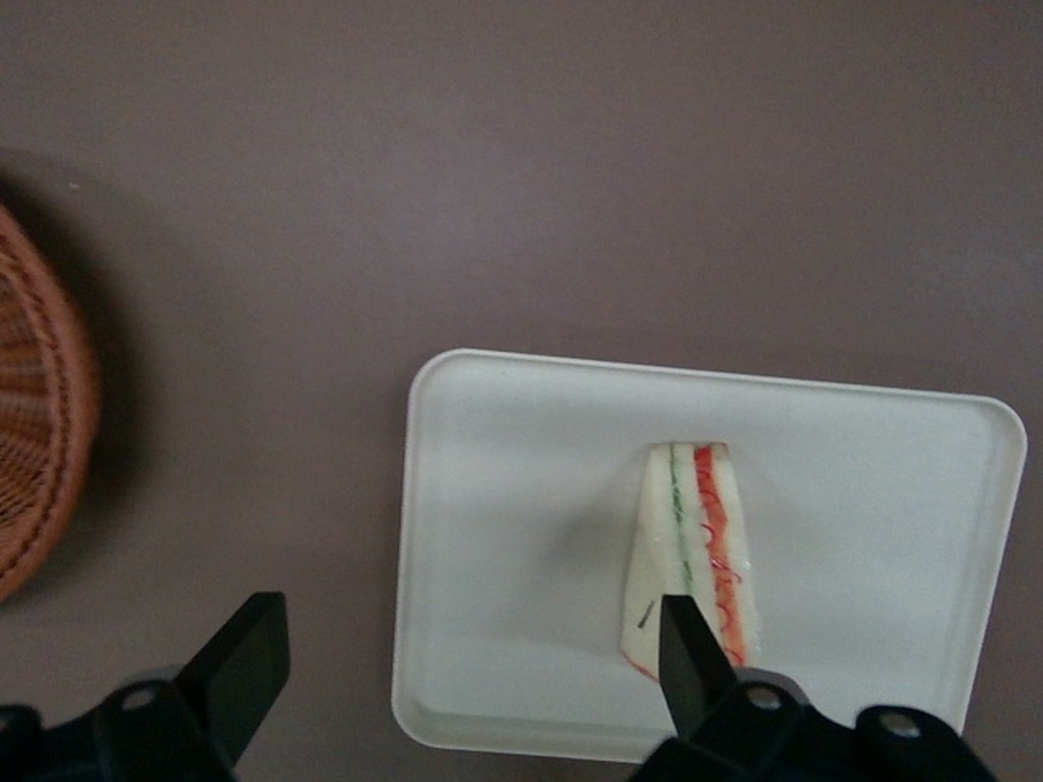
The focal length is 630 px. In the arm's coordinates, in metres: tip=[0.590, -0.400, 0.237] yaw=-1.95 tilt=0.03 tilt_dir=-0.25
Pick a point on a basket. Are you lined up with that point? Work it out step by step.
Basket: pixel (49, 367)
Going straight down, the gripper lands at: (505, 434)
Offset right in the picture ≈ -0.231 m
Offset up in the picture ≈ 0.049 m
Picture right, in the arm's axes = (cos(yaw), sin(yaw)) = (cos(-1.95), sin(-1.95)) = (-0.370, -0.929)
Picture up, in the arm's axes = (-sin(yaw), cos(yaw)) = (0.929, -0.370)
Move = offset right * picture right + offset up * picture up = -0.231 * (-0.370, -0.929) + 0.049 * (0.929, -0.370) = (0.131, 0.196) m
New position = tip + move = (0.590, -0.400) + (0.131, 0.196) = (0.721, -0.204) m
Distance to move = sqrt(0.131^2 + 0.196^2) = 0.236 m
Lined up (within 0.02 m)? 0.236 >= 0.02, so no
